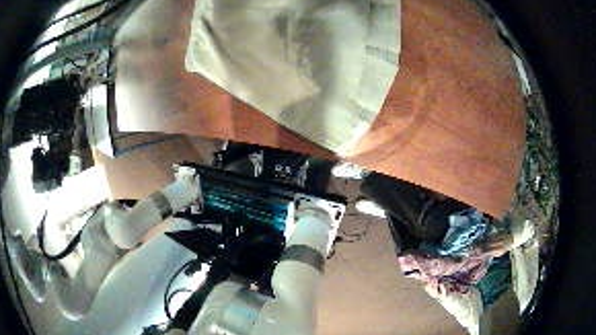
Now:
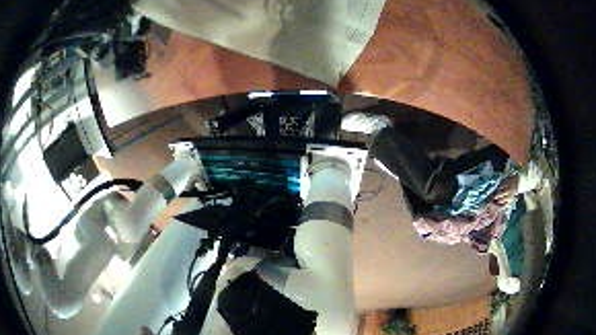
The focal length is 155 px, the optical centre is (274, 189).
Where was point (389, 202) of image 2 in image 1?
[373, 244]
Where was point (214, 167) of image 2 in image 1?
[211, 195]
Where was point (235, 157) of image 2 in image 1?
[231, 190]
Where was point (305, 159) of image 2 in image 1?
[292, 204]
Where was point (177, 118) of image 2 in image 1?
[182, 134]
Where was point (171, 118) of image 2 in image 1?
[177, 133]
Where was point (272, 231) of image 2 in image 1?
[256, 262]
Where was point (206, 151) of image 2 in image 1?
[206, 179]
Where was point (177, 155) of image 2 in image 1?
[179, 176]
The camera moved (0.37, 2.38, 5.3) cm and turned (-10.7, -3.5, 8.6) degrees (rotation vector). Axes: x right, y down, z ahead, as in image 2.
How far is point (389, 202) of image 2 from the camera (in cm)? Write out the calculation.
Match in image 1: (373, 244)
Lens distortion: too large to triangulate
Depth by eye ≈ 110.6 cm
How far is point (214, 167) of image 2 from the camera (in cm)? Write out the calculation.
Match in image 1: (211, 195)
Lens distortion: small
Corrected for the turn = (211, 195) rotated by (10.7, 3.5, -8.6) degrees = (221, 175)
Disparity in y = 175 - 167 = 8 px, too small to triangulate
Depth by eye ≈ 47.5 cm
